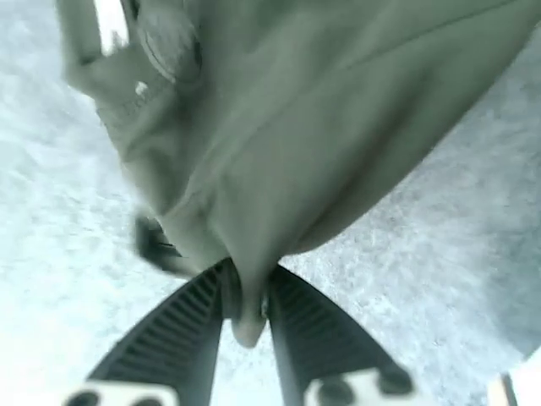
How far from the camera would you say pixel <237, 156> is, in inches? 6.0 inches.
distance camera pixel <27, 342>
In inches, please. 11.4 inches.
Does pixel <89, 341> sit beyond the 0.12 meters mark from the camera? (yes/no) Yes.
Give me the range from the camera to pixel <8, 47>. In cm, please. 22.1 centimeters.
